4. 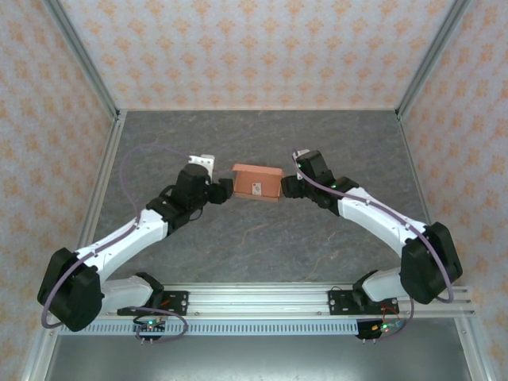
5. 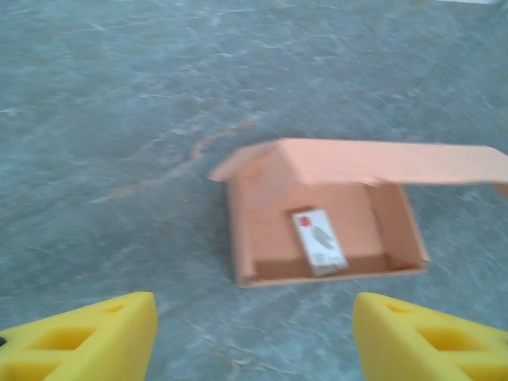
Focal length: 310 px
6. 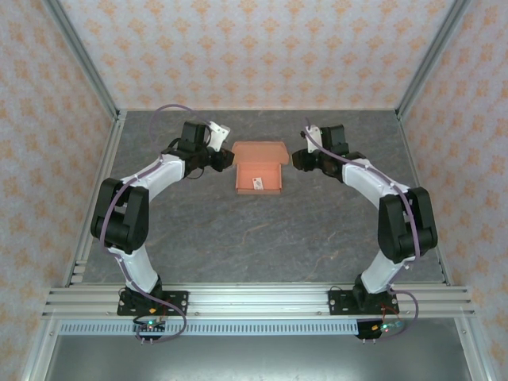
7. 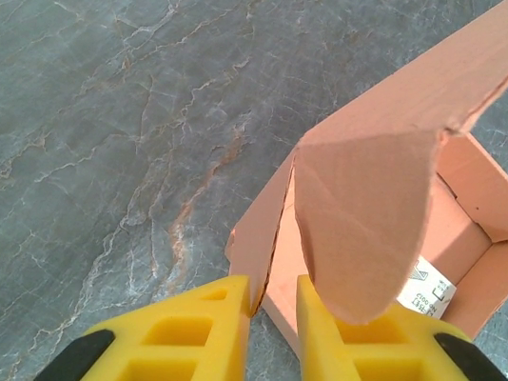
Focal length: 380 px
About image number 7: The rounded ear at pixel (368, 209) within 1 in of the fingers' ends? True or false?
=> false
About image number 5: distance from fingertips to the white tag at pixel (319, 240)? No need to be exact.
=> 7 in
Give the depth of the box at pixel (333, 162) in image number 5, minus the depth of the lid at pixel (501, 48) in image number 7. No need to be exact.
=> 3 in
